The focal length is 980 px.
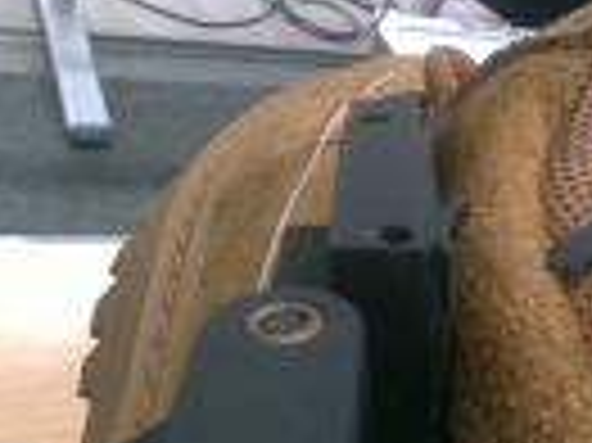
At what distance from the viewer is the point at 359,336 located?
75mm

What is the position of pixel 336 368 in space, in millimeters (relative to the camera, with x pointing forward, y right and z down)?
(72, 3, 11)

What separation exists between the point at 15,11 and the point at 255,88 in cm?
43.7

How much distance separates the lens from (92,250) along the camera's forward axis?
515 millimetres

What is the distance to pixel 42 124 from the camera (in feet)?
5.25

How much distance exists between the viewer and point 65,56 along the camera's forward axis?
5.574ft

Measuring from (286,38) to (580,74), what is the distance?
1.98 m

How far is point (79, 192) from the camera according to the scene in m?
1.51

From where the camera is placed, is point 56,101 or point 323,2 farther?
point 323,2

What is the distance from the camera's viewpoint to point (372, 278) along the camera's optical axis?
8.3cm

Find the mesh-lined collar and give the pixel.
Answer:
(549, 259)

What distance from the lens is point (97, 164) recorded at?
1.56 m

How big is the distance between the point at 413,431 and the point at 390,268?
0.01 metres

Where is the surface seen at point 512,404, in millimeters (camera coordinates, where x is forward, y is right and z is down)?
(83, 19, 16)

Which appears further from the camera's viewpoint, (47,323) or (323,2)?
(323,2)

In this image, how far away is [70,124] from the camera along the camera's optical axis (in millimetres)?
1577
